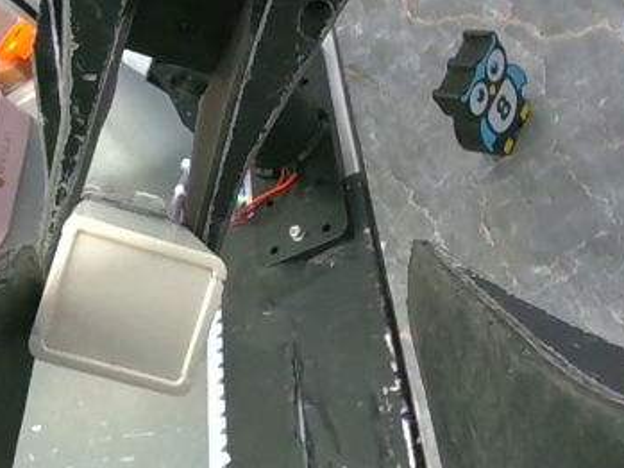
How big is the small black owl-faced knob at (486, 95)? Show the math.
Physical size ≈ 5.7 cm
Opposite edges: (461, 147), (507, 55)
Size in pixels = √((507 − 461)² + (147 − 55)²) = 103 px
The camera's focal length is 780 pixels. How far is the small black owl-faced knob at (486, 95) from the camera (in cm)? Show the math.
Distance from the camera = focal length × physical size / size in pixels = 780 × 5.7 / 103 = 43.2 cm
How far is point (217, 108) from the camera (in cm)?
19.3
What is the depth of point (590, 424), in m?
0.074
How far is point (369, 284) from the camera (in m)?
0.468
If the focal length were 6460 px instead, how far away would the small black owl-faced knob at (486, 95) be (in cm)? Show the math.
Distance from the camera = focal length × physical size / size in pixels = 6460 × 5.7 / 103 = 357.5 cm
